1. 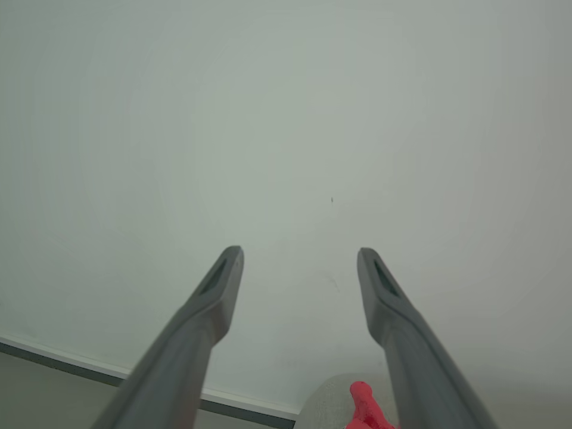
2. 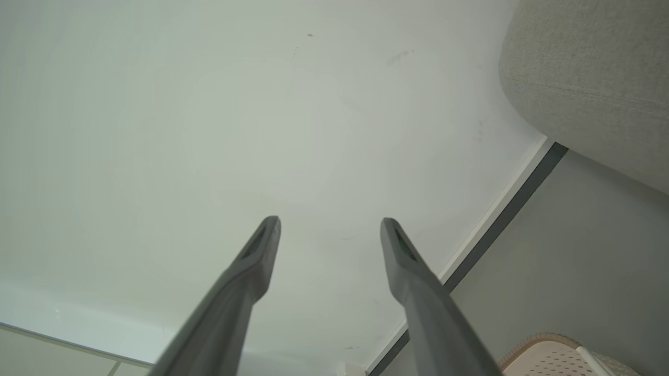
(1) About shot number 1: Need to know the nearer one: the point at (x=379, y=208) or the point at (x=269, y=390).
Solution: point at (x=379, y=208)
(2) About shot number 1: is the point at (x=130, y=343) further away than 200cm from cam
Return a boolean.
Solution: False
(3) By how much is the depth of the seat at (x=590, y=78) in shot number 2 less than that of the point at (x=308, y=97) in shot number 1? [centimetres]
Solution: 28.7
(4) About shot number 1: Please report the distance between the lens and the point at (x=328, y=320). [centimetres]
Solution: 58.3
